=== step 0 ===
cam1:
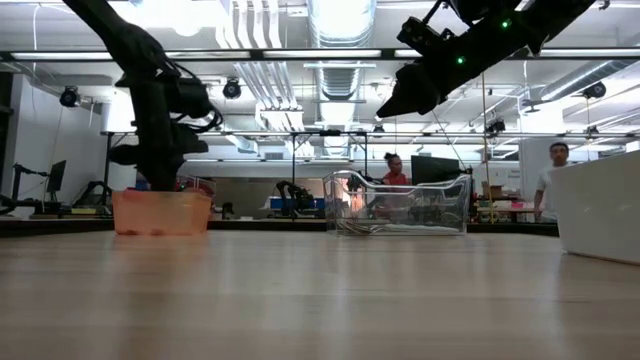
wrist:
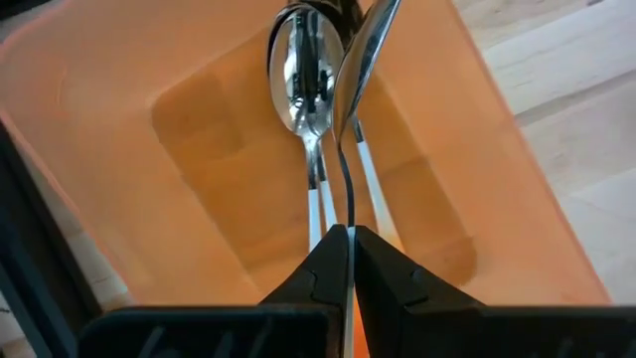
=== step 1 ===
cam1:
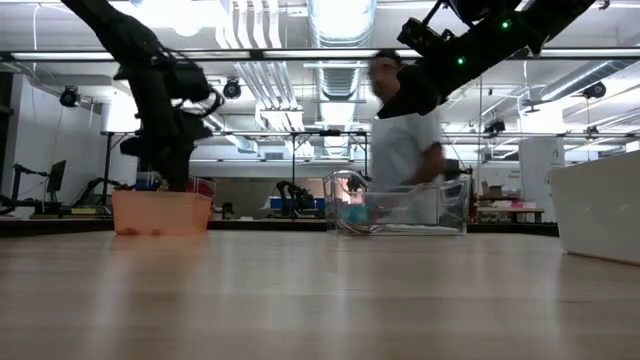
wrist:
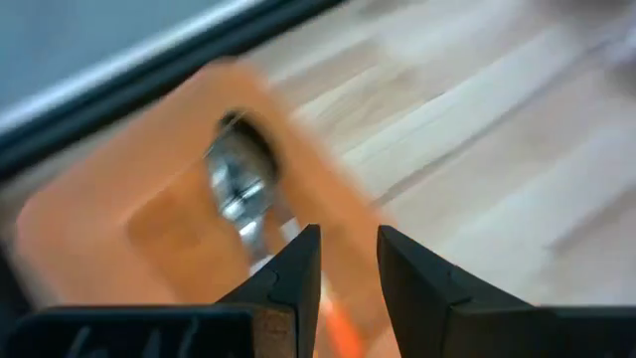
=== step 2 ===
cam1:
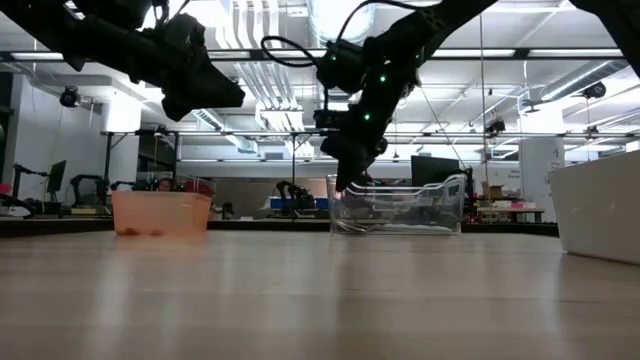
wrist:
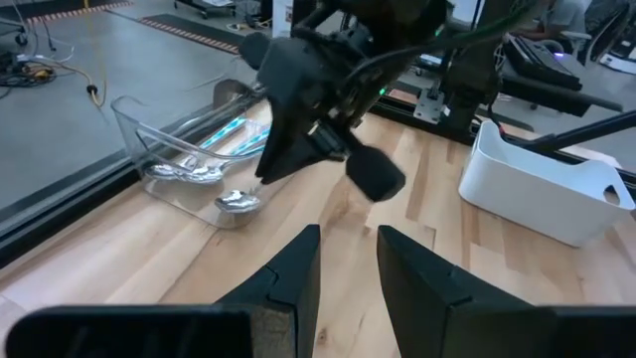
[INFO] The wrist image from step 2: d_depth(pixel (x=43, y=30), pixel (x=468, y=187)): 2353mm
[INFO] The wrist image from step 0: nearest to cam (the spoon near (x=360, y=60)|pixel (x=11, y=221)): the spoon near (x=360, y=60)
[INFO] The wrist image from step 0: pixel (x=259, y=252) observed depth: 166mm
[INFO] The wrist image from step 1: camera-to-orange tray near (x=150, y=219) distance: 205mm
